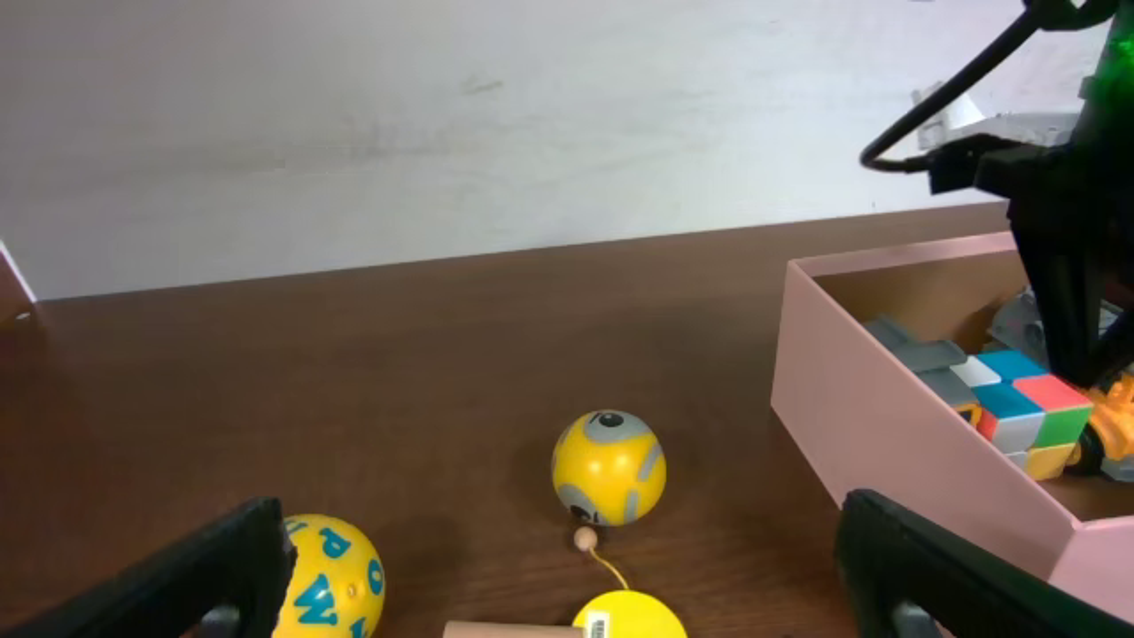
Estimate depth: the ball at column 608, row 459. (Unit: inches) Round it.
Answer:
The ball at column 608, row 459 sits about 11 inches away.
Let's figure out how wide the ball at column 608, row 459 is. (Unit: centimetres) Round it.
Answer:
5 centimetres
